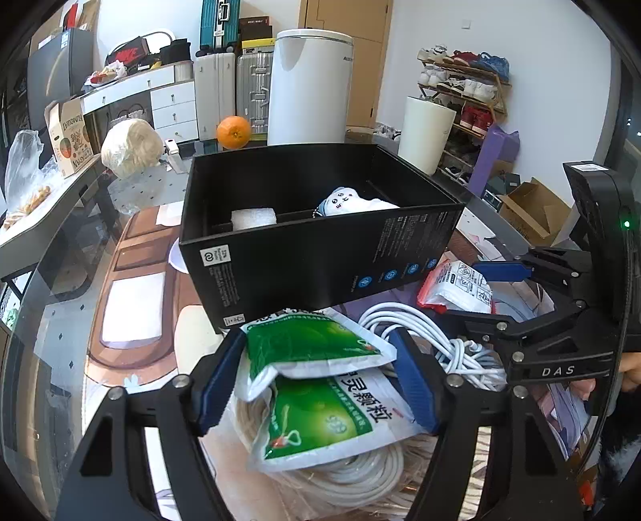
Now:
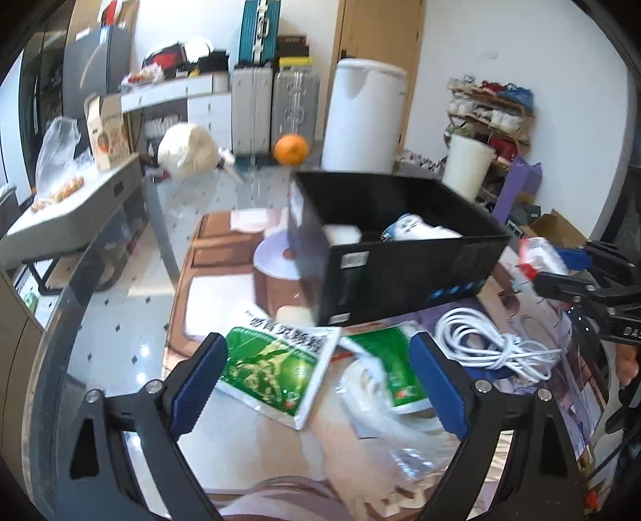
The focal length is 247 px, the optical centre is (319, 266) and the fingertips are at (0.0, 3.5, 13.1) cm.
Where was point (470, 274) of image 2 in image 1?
[410, 254]
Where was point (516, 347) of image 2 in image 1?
[469, 359]
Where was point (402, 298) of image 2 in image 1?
[314, 291]
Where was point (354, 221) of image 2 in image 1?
[273, 202]
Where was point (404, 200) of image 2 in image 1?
[336, 172]
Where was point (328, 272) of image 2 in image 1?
[191, 272]
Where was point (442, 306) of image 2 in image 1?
[377, 295]
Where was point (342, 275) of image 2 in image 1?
[210, 273]
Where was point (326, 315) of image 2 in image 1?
[217, 317]
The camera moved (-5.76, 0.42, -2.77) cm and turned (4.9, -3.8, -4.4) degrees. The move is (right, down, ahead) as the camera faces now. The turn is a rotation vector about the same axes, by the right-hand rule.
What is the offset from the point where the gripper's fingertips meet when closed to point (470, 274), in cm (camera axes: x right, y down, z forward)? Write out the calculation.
Match in image 1: (410, 254)
Lens distortion: too large to triangulate
Depth by eye: about 18.6 cm
Right of the camera: about 13.2 cm
Down from the camera: about 0.7 cm
From the fingertips = (right, down, depth) - fingertips = (13.2, 0.7, 18.6) - (0.0, 3.5, 13.1) = (13.2, -2.8, 5.5) cm
Between the fingers? no
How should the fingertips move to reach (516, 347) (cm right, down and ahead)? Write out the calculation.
Match in image 1: (469, 359)
Lens distortion: too large to triangulate
Depth by eye: about 13.7 cm
Right of the camera: about 15.2 cm
Down from the camera: about 6.3 cm
From the fingertips = (right, down, depth) - fingertips = (15.2, 6.3, 13.7) - (0.0, 3.5, 13.1) = (15.2, 2.8, 0.6) cm
Between the fingers? no
